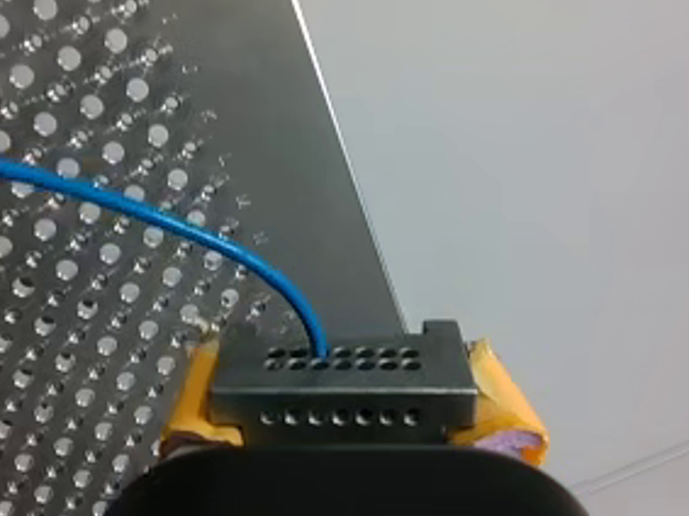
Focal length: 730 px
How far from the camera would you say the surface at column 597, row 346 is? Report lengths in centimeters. Looking through the camera, the surface at column 597, row 346 is about 112.8 centimeters away.
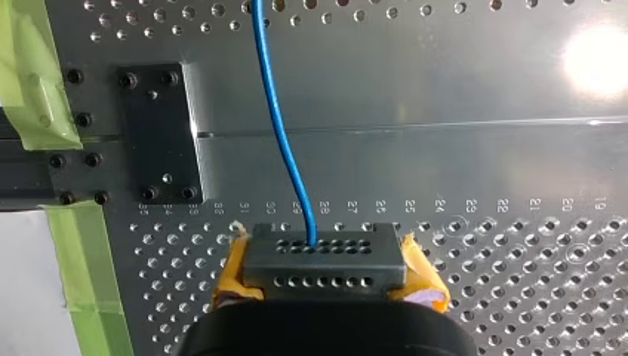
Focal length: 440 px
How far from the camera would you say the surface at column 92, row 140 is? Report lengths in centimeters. Looking through the camera, the surface at column 92, row 140 is about 33.0 centimeters away.
